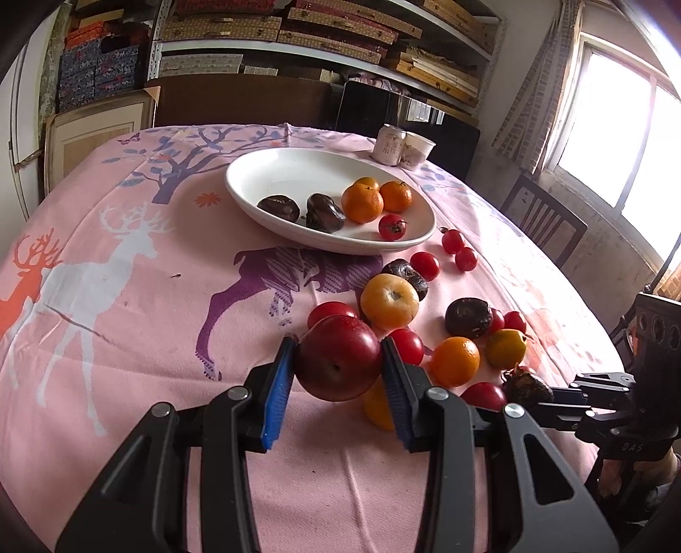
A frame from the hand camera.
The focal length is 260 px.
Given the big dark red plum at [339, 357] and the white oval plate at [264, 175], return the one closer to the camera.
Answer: The big dark red plum is nearer the lens.
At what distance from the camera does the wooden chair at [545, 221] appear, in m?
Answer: Maybe 0.76 metres.
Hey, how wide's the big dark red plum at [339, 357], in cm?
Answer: Around 4 centimetres, I'd say.
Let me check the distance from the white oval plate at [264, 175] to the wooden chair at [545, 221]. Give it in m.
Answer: 1.00 metres
